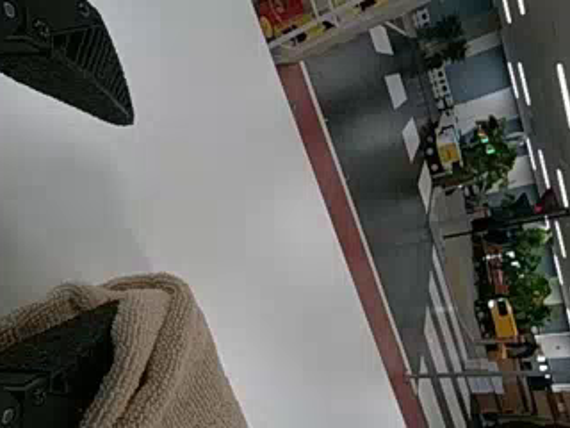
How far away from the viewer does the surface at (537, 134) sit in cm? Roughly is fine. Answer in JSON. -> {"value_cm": 901}
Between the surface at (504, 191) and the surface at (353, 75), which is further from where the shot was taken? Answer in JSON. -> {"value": "surface at (504, 191)"}
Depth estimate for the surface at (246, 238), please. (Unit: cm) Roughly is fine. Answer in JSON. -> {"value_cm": 34}
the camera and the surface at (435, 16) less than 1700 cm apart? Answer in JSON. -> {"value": true}
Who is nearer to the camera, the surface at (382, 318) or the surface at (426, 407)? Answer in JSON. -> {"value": "surface at (382, 318)"}
